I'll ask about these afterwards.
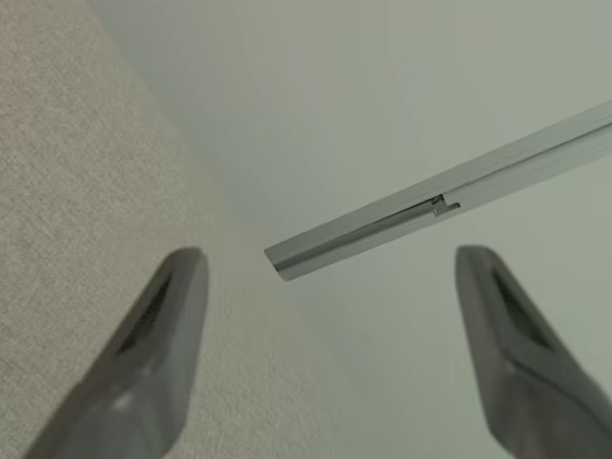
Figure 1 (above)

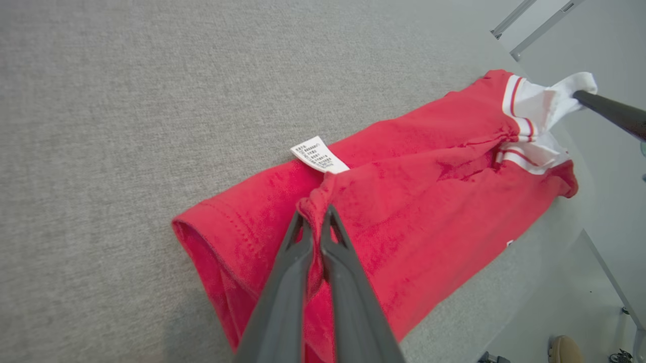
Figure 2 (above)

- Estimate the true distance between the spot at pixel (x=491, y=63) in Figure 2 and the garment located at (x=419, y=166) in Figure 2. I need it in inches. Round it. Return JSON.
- {"answer_in": 14}
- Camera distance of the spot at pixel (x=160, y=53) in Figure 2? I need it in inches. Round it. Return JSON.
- {"answer_in": 6}
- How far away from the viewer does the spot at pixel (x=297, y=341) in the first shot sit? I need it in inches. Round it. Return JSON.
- {"answer_in": 18}
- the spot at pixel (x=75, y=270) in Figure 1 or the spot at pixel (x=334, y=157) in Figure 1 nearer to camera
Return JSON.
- {"answer": "spot at pixel (x=75, y=270) in Figure 1"}
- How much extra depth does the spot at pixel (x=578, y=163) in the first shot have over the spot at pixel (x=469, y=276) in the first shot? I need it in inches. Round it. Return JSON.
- {"answer_in": 25}
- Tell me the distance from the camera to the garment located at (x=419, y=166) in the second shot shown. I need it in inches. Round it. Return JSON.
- {"answer_in": 7}
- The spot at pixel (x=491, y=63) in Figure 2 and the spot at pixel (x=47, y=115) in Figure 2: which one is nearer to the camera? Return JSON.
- {"answer": "spot at pixel (x=47, y=115) in Figure 2"}
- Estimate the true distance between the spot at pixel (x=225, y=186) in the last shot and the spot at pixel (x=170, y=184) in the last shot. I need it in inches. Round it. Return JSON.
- {"answer_in": 1}
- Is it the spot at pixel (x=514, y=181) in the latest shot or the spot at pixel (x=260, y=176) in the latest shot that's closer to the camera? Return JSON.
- {"answer": "spot at pixel (x=260, y=176) in the latest shot"}
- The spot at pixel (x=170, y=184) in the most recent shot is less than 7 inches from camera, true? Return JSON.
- {"answer": true}
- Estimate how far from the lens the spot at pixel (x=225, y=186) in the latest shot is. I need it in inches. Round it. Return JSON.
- {"answer_in": 5}
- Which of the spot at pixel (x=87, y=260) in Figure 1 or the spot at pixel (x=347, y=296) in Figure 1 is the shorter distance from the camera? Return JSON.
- {"answer": "spot at pixel (x=87, y=260) in Figure 1"}
